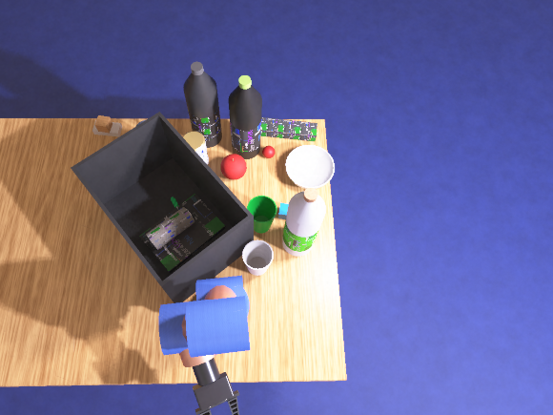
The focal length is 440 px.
How much distance separates the camera from the can at (170, 228)?
Answer: 1.167 metres
Report the point-to-point distance between the cup at (262, 212) and the bottle at (245, 118).
Answer: 0.268 metres
If I'm looking through this camera, how far away is the cup at (262, 212)?
Answer: 1.253 metres
How far into the scene is the bottle at (245, 118), counting from the camera?
Answer: 1.152 metres
Distance from camera to the surface at (225, 270): does it exceed 0.6 metres? Reply YES or NO.
Answer: YES
